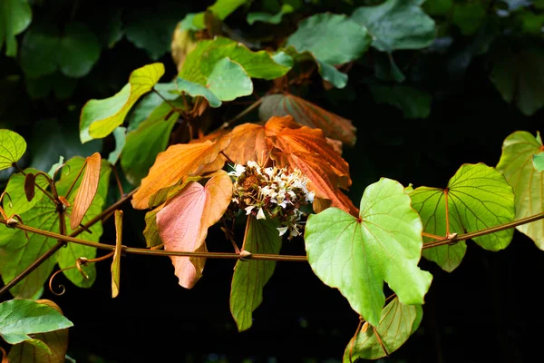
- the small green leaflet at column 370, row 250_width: 0.10 metres
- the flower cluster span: 0.07 metres
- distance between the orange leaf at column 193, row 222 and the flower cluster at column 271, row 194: 0.07 metres
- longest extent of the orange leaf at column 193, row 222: 0.10 metres
